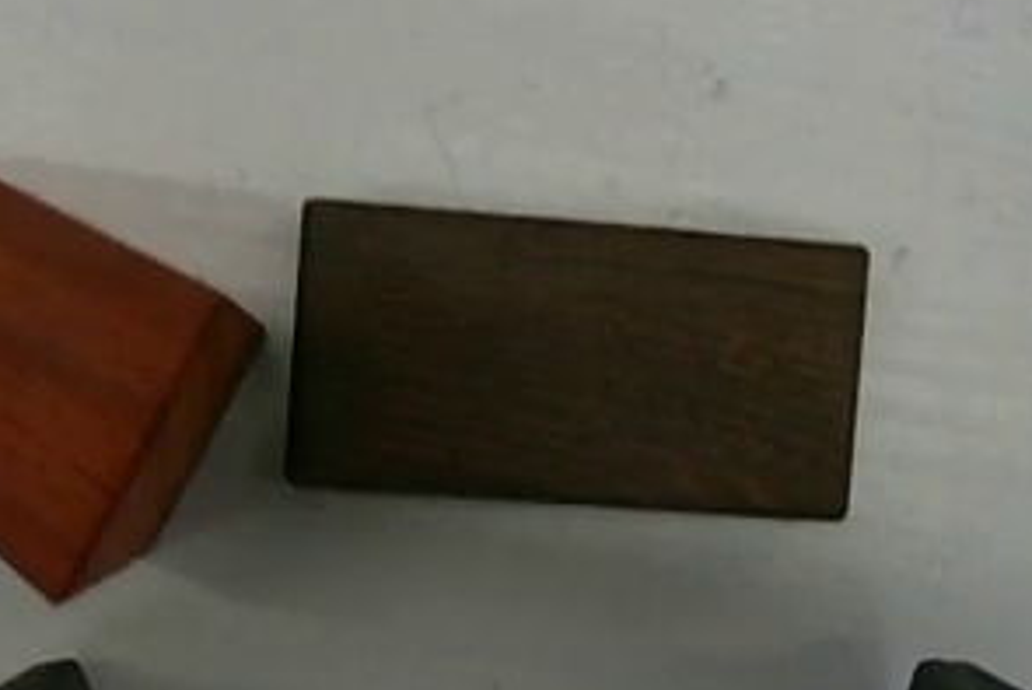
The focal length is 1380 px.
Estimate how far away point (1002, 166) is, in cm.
15.7
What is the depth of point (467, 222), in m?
0.141
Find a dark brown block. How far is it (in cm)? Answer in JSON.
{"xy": [571, 362], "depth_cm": 14.2}
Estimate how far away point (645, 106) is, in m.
0.152
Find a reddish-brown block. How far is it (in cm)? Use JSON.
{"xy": [43, 369], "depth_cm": 12.3}
